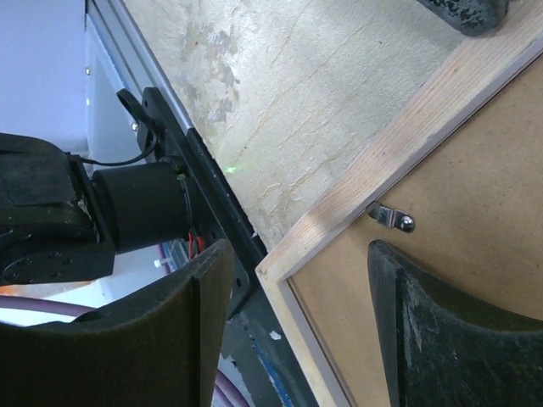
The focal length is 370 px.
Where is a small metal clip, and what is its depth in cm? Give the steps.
Location: (392, 219)
Endpoints: (369, 210), (414, 226)
Span in the image = √((414 - 369)² + (226 - 210)²) = 48 px
True span ≈ 1.9 cm
Depth = focal length · true span / span in the image = 370 · 1.9 / 48 = 14.6 cm
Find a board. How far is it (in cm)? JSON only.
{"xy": [532, 170], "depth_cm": 10.3}
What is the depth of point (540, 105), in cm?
9.8
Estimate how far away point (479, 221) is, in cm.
11.8
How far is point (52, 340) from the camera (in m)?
0.044
